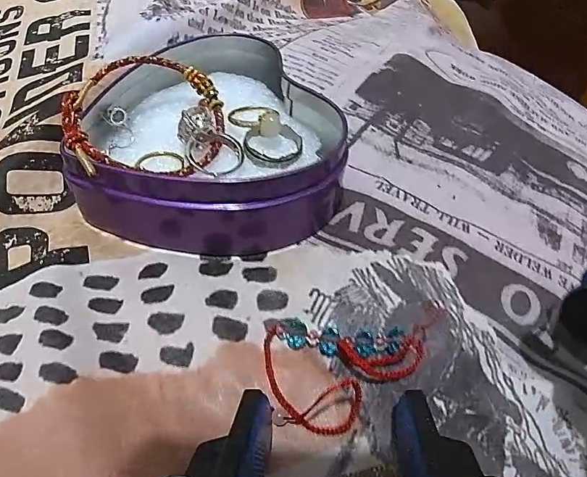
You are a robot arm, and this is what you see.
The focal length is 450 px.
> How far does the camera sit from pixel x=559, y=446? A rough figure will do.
0.11 m
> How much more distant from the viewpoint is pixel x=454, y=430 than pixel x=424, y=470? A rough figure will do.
0.04 m
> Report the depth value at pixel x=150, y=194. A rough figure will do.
0.14 m
